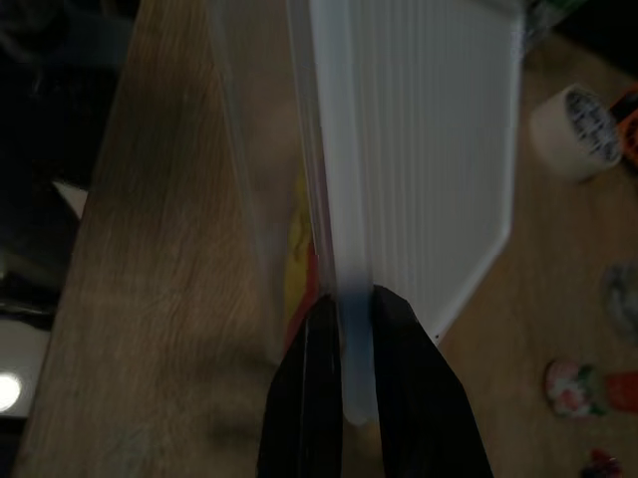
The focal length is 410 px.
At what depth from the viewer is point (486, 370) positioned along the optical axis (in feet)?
1.17

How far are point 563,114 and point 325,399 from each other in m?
0.53

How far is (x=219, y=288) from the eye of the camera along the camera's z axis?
280 mm

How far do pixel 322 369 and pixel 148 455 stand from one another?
217 mm

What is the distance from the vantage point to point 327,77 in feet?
0.31

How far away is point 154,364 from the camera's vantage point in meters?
0.25

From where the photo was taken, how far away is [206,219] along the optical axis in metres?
0.29

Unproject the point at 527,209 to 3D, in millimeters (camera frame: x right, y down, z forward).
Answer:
(234, -26, 454)

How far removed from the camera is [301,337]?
8.5 cm

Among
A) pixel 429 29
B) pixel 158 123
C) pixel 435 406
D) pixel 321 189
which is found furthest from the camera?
pixel 158 123

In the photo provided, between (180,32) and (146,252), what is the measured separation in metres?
0.19

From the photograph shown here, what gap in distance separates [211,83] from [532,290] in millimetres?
369

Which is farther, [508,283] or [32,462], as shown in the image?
[508,283]

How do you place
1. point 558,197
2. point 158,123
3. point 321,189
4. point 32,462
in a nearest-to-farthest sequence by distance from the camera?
point 321,189
point 32,462
point 158,123
point 558,197

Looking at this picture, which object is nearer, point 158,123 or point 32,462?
point 32,462

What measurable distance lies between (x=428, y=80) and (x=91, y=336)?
232 millimetres

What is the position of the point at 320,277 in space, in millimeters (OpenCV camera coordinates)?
(0, 12, 108)

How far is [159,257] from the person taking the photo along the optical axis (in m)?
0.27

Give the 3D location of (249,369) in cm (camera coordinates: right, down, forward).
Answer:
(-4.8, 9.3, 27.4)

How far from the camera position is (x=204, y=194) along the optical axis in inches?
11.62

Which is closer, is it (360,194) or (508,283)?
(360,194)

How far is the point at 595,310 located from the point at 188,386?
1.457ft

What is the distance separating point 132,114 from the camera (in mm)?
291
